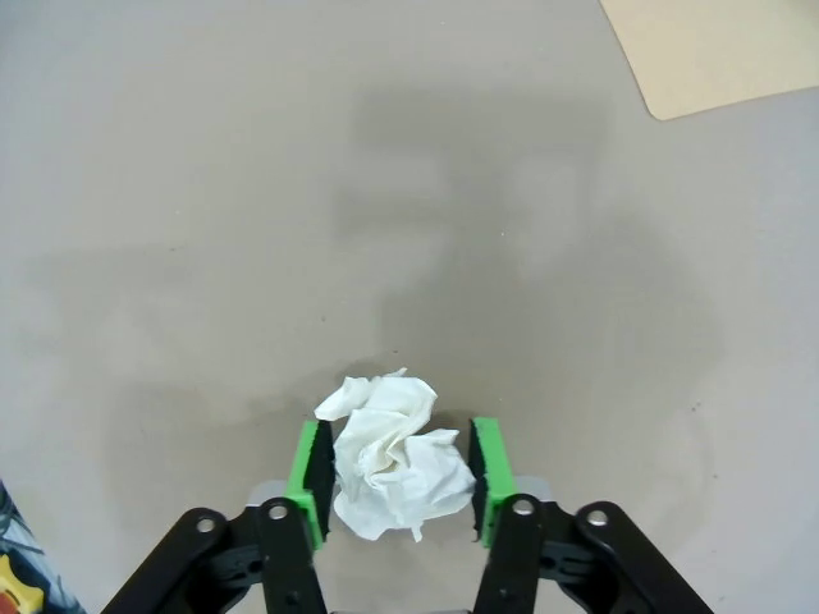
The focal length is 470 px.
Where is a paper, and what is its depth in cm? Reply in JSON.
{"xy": [402, 479], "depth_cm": 12.1}
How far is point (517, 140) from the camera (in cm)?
13.1
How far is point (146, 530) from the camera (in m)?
0.184
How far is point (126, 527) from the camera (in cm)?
18.6
